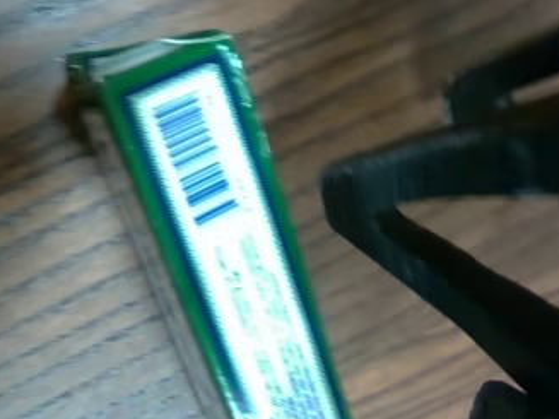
Tell me the distance from the viewpoint to the spot at (260,283). Tell me briefly.
Answer: Somewhere near 108 millimetres.
Find the distance between the spot at (462,47) and the camera. Tell me briefly.
Answer: 161 millimetres.
The spot at (269,260) is how far from the camera? Answer in a sentence.
Answer: I'd say 108 millimetres.
